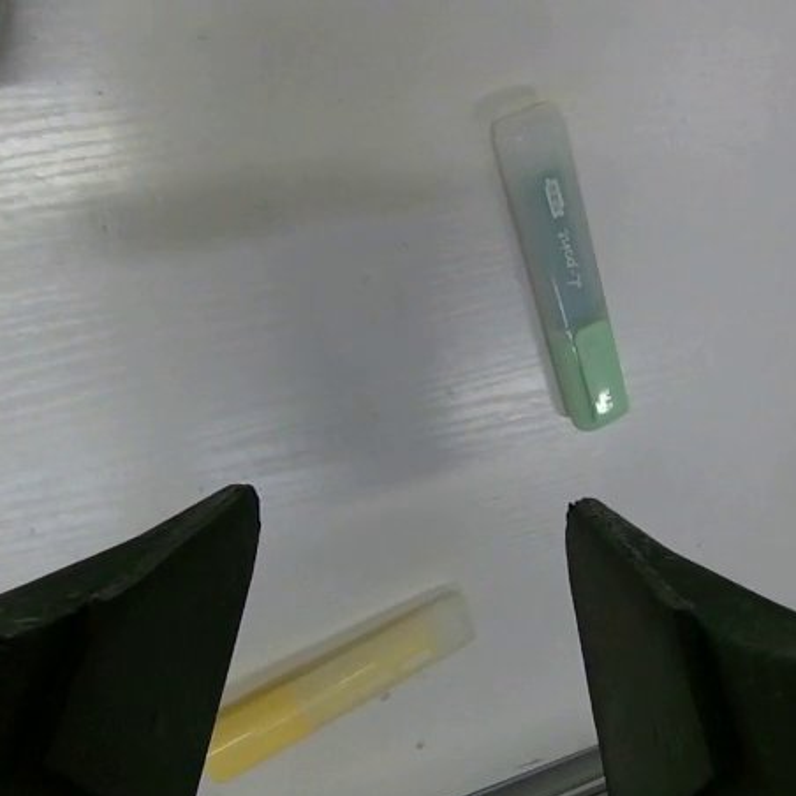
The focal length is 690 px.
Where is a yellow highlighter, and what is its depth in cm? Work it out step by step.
Pixel: (360, 664)
Endpoints: (315, 649), (350, 710)
Apparent span = sqrt((350 - 315)^2 + (710 - 649)^2) = 70 px
Physical span: about 2.8 cm
Depth = focal length * physical span / apparent span = 690 * 2.8 / 70 = 27.6 cm
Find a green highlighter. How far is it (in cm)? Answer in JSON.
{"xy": [532, 140], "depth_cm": 22.3}
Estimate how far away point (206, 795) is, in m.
0.287
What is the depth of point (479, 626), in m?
0.301
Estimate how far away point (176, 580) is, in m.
0.107
